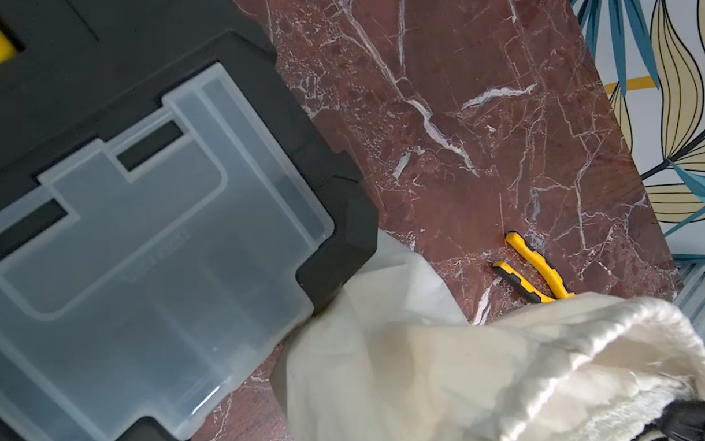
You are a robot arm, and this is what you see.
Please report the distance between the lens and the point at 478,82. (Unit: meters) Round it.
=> 0.48 meters.
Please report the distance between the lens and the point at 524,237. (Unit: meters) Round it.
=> 0.47 meters.
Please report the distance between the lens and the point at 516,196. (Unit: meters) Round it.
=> 0.48 meters.
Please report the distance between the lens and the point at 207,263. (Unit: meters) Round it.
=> 0.15 meters.
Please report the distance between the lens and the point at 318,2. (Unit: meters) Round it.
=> 0.40 meters.
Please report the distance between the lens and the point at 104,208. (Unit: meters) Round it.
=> 0.14 meters.
